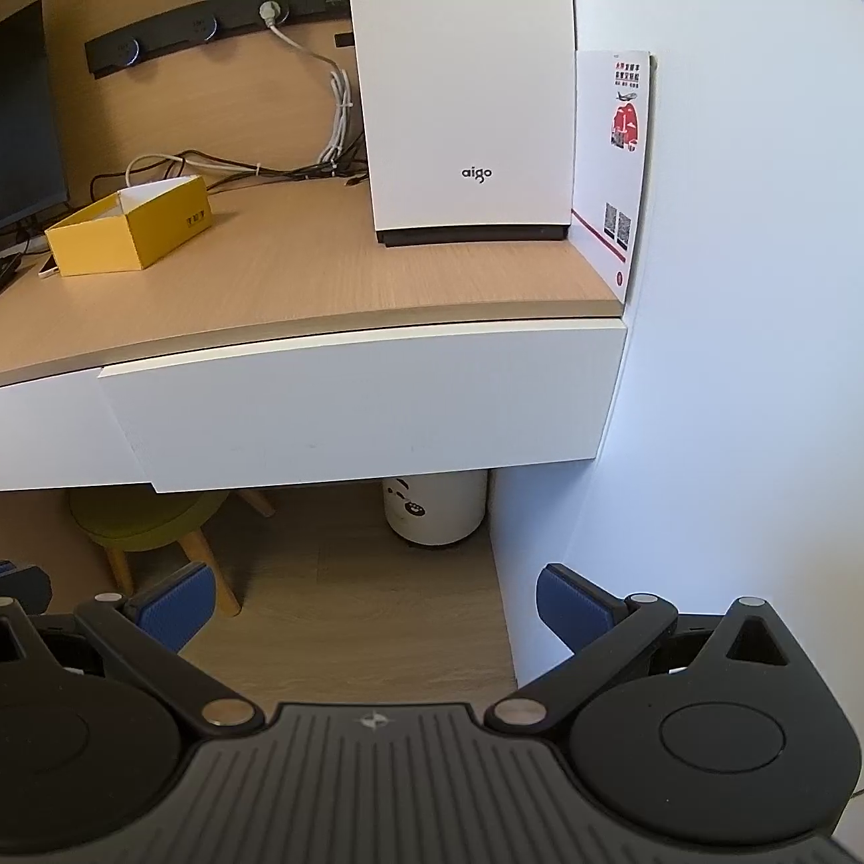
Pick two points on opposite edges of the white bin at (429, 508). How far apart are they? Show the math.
True span ≈ 22.7 cm
Edges: (385, 513), (485, 506)
Apparent span = √((485 − 385)² + (513 − 506)²) = 100 px
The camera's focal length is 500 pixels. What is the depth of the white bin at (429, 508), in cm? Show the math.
Depth = focal length × true span / apparent span = 500 × 22.7 / 100 = 113.5 cm
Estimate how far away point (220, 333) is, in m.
0.393
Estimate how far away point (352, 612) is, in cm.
104.6
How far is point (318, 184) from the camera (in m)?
0.719
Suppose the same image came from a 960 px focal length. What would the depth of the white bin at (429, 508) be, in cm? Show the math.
Depth = focal length × true span / apparent span = 960 × 22.7 / 100 = 217.9 cm
